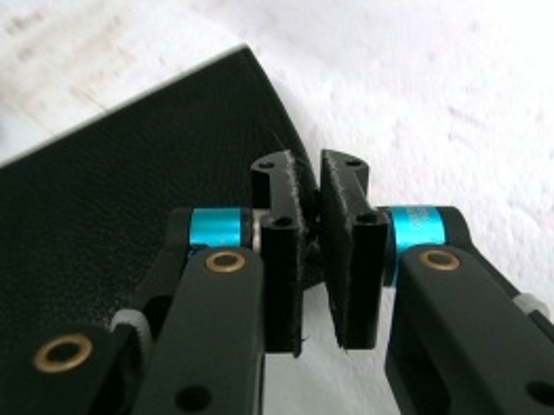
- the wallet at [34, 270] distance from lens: 0.132 m.
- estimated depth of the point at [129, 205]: 0.139 m.
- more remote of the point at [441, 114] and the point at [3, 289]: The point at [441, 114].
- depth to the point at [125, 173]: 0.148 m.
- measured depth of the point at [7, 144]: 0.199 m.
